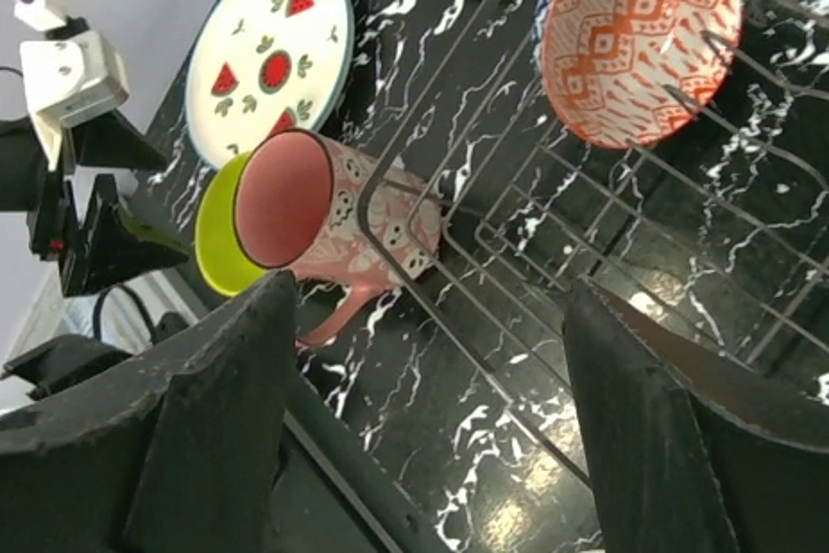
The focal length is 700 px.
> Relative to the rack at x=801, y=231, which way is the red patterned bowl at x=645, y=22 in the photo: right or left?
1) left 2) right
1)
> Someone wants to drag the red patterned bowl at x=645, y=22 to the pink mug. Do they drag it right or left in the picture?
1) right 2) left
2)
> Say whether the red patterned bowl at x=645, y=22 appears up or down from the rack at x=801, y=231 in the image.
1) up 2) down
1)
